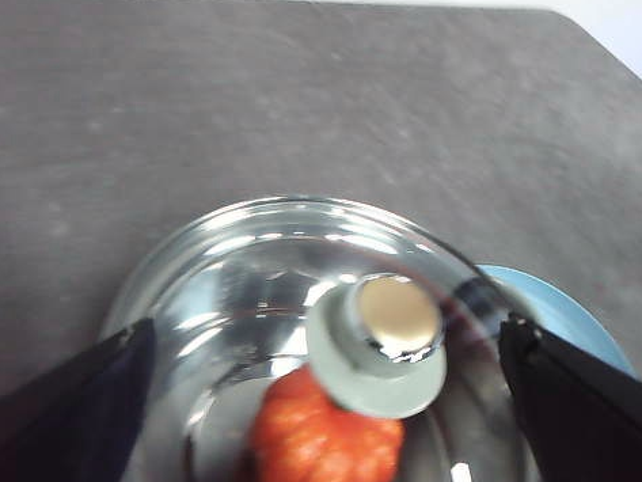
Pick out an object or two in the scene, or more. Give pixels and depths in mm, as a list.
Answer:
- lid [293,292]: 387 mm
- pumpkin [325,455]: 299 mm

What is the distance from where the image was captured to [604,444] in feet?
0.315

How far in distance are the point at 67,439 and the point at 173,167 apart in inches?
18.83

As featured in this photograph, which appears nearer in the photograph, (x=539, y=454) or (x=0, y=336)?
(x=539, y=454)

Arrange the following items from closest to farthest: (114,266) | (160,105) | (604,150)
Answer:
(114,266) < (160,105) < (604,150)

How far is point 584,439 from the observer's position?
0.335 feet

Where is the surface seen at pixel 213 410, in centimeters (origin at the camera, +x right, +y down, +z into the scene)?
(-6.4, 10.1, 37.4)

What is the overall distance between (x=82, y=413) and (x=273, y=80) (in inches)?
24.70

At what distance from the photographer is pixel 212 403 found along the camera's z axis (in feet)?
1.229

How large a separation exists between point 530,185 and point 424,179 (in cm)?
14.2

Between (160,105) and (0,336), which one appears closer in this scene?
(0,336)

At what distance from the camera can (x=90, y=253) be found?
47.2cm

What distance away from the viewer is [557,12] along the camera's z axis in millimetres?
1109

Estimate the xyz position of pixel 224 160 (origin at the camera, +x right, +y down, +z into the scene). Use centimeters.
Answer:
(-9.1, -7.6, 58.2)

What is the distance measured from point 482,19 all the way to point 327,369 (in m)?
0.880

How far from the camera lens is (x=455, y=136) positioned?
73.1 centimetres

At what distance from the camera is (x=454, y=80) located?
821mm

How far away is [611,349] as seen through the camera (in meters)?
0.544
